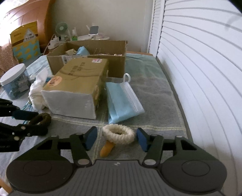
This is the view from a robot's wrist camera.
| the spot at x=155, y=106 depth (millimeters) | 213 |
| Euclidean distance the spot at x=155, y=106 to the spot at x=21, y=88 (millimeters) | 363 |
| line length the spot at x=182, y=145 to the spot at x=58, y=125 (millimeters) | 188 |
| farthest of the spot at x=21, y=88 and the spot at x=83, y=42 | spot at x=83, y=42 |
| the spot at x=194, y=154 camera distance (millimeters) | 55 |
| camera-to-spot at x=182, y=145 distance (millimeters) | 78 |
